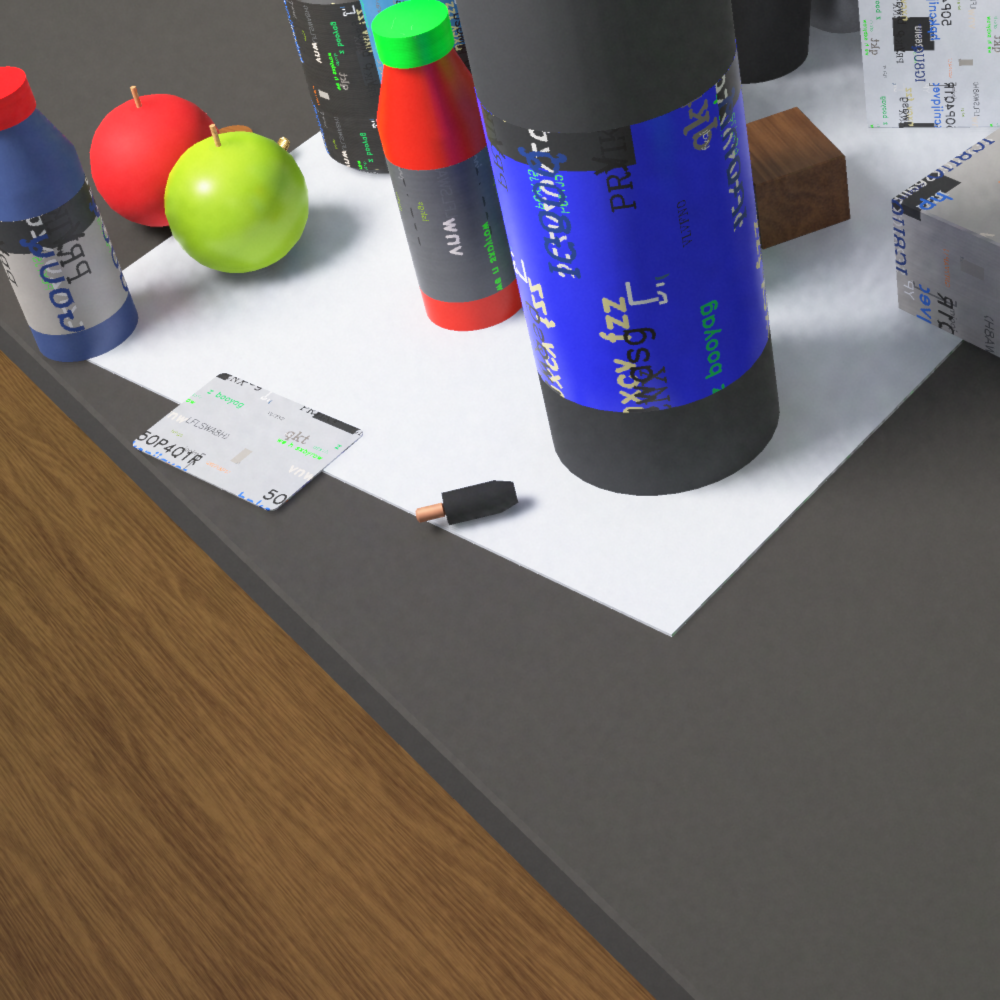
From where the picture was taken, the card at pixel 248,441 is about 0.79 meters away.
The range from the camera to the block at pixel 795,177 is 0.80 meters.
As the crow flies, the bottle at pixel 442,170 to point 5,188 is 0.18 meters.
The camera sees point 125,478 at a depth of 1.86 meters.
